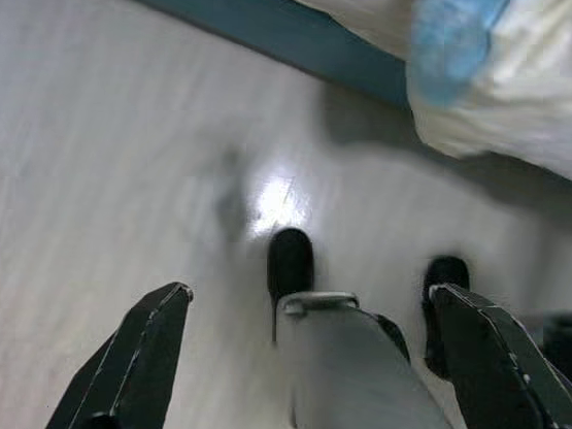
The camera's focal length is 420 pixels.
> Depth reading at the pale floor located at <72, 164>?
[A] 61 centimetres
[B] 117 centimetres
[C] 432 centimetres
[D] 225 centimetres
A
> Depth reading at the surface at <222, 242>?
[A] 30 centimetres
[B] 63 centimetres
B
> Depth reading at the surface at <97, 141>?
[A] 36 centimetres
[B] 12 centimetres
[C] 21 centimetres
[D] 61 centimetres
D
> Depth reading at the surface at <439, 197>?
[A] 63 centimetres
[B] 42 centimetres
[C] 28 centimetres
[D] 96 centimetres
A
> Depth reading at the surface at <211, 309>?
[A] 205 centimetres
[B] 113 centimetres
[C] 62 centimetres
C
